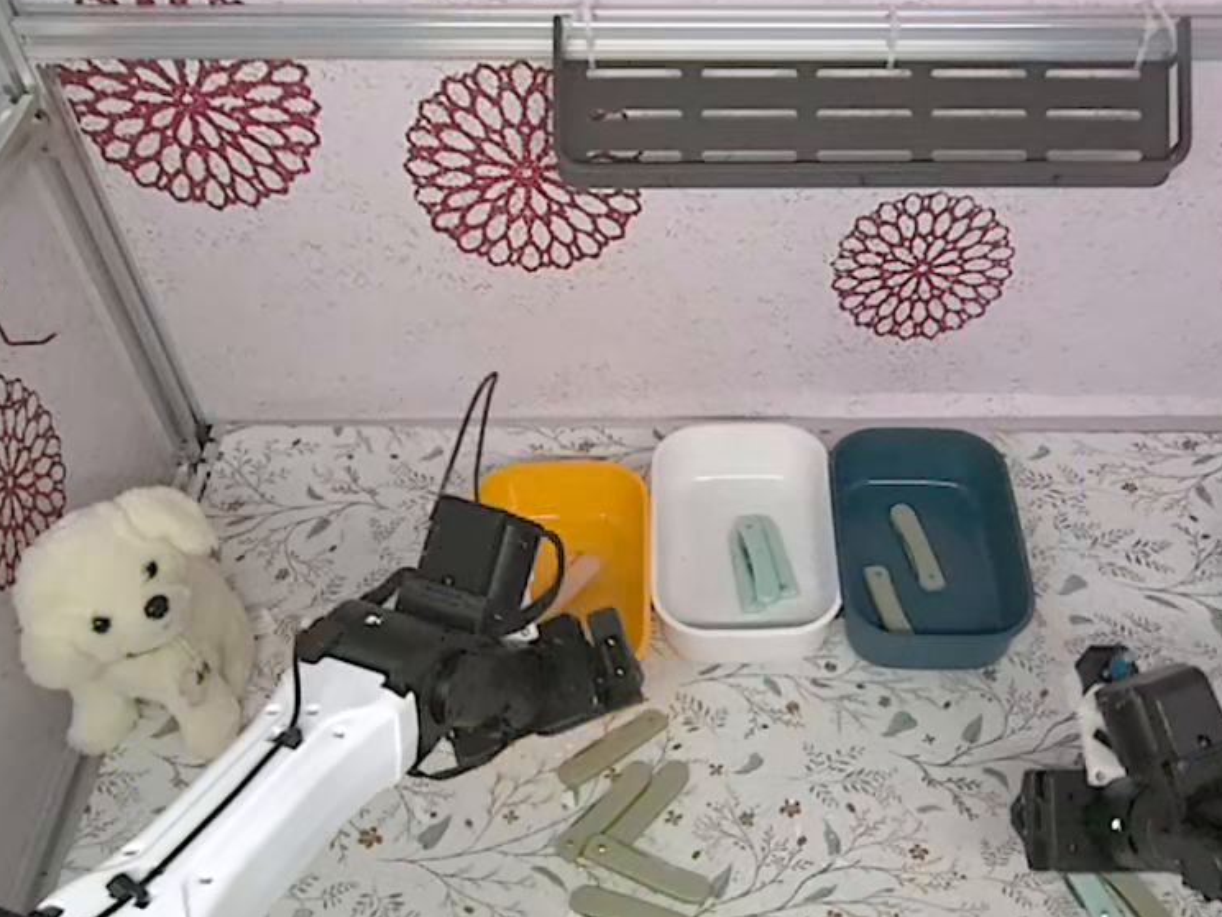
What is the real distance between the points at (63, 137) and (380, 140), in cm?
25.3
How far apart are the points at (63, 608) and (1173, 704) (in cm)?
74.6
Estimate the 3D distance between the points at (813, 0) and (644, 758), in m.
0.613
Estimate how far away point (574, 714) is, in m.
0.763
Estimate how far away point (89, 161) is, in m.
1.037
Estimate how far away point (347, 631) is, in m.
0.613
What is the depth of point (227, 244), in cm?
110.6
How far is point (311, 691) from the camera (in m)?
0.573
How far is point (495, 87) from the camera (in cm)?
100.2
